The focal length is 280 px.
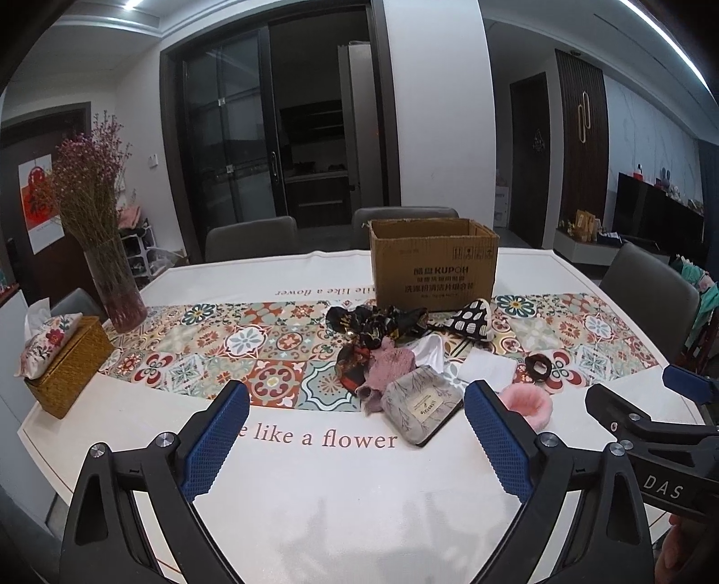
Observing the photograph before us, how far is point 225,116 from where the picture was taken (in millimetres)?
1353

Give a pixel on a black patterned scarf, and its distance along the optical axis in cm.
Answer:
[377, 321], 43.9 cm

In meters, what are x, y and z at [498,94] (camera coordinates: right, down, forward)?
(1.922, -2.862, 2.554)

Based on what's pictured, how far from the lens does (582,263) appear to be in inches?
74.63

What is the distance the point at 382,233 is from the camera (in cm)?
58.0

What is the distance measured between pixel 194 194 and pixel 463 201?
182.9 cm

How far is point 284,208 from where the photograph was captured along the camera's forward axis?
5.501 ft

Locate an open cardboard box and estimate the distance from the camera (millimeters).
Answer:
(433,265), 465 millimeters

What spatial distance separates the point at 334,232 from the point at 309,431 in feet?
10.524

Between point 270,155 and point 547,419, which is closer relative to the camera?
point 547,419

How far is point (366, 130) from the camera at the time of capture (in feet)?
4.828

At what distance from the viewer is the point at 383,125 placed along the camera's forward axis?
1303 mm

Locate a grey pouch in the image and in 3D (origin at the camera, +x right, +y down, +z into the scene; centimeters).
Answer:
[422, 404], at (8.3, 12.4, 32.4)

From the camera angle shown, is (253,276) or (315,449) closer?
(315,449)

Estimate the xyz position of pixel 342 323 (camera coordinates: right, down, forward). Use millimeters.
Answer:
(-24, 32, 494)

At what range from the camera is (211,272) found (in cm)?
82.2

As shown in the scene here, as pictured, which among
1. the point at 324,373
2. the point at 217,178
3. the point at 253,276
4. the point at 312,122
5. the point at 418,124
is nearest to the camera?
the point at 324,373

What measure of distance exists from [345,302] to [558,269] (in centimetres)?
63.3

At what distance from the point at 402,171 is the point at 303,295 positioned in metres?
1.154

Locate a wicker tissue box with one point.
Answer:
(67,359)

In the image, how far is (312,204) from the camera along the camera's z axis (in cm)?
340.5
